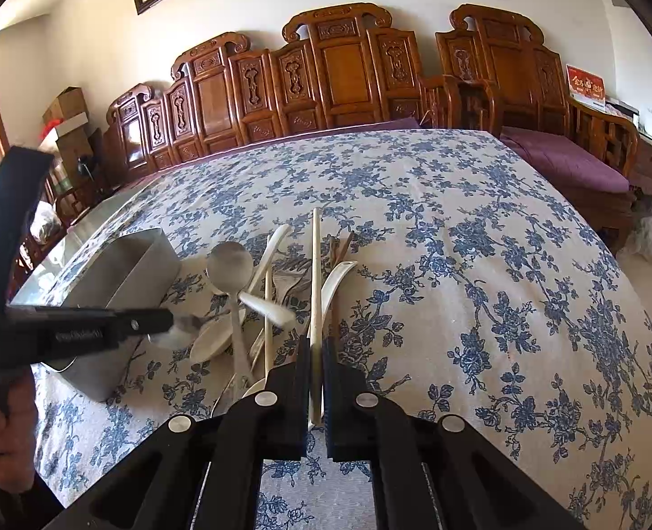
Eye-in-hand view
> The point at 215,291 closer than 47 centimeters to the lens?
Yes.
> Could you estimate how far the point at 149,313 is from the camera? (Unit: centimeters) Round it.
16
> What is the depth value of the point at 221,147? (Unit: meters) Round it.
1.33
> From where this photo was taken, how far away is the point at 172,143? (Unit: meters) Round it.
1.36
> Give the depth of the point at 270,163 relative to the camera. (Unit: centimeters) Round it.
55
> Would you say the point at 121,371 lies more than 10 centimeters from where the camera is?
Yes.
